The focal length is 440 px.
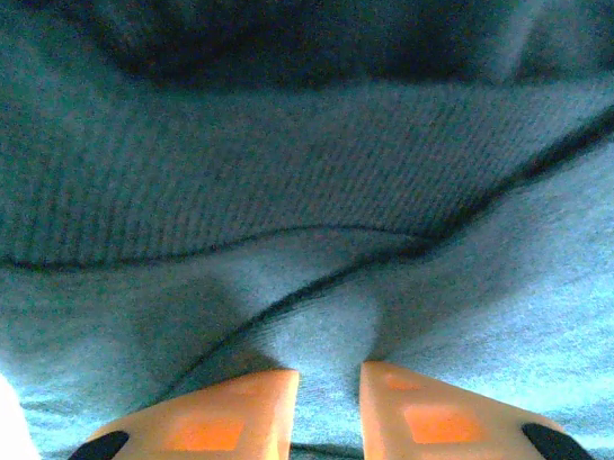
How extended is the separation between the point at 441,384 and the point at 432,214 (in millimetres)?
33

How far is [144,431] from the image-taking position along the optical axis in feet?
0.212

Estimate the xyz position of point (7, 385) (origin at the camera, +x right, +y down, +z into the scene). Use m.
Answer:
(-0.054, 0.028, 0.080)

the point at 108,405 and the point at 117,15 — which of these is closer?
the point at 117,15

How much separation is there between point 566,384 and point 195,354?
3.08 inches

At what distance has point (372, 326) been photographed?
7.7cm

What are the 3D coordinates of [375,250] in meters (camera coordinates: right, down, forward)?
(0.011, 0.003, 0.067)

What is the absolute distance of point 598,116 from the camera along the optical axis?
2.26 inches

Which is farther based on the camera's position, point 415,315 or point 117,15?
point 415,315

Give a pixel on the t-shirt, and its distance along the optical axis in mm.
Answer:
(288, 174), 57 mm

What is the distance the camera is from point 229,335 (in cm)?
7.7

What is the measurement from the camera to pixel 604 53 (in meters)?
0.052

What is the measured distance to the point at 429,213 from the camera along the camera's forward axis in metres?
0.064

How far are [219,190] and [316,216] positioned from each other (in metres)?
0.014

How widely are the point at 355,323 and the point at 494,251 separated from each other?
0.084ft

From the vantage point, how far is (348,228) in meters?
0.063

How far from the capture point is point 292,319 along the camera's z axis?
7.3 cm
